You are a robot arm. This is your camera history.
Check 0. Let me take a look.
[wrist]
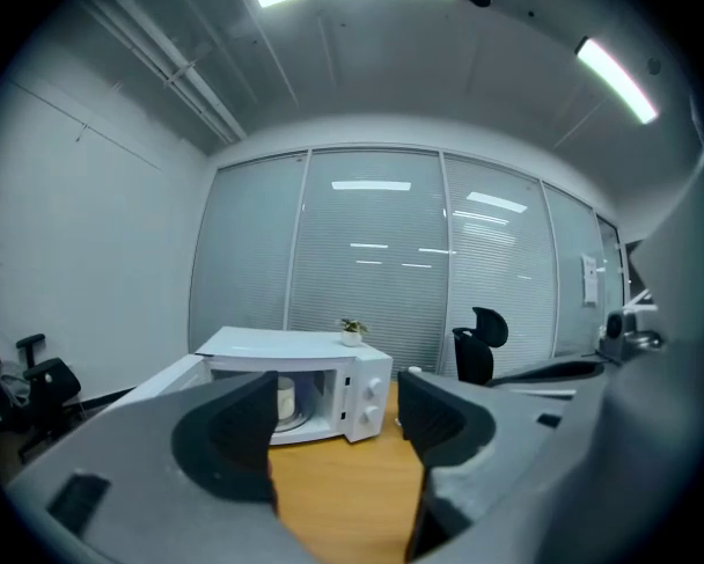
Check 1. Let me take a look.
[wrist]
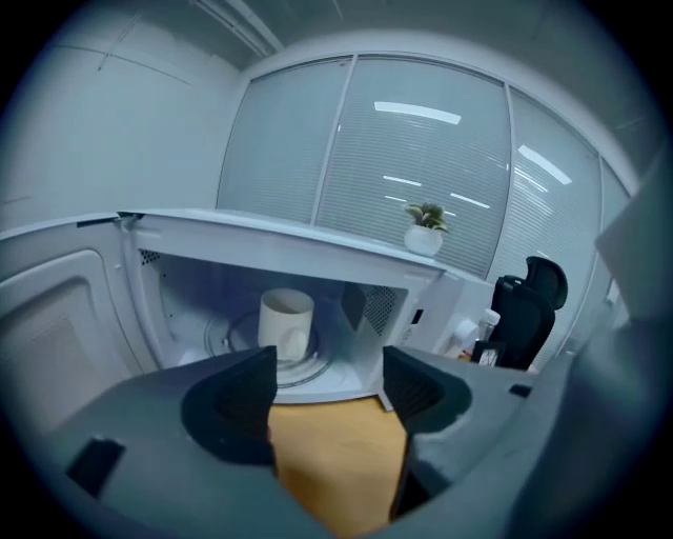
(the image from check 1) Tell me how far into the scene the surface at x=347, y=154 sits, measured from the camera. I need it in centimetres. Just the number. 82.8
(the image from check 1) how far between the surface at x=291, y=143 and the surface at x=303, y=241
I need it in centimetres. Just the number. 119.4
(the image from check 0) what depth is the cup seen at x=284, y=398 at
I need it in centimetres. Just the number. 36.5
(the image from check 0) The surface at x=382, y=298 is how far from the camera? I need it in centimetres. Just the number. 112.5
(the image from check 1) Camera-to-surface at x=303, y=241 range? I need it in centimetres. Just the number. 12.2
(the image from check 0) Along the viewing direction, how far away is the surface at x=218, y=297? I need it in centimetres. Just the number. 124.3
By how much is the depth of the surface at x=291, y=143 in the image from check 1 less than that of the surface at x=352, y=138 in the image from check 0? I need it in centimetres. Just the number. 36.6
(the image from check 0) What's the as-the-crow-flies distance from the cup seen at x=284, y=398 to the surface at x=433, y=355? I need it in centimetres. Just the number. 100.6
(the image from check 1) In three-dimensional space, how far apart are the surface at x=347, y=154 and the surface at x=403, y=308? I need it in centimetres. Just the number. 98.8
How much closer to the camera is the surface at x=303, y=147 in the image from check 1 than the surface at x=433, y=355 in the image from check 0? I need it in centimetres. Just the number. 15.5
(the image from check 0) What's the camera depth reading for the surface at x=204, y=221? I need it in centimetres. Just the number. 134.1
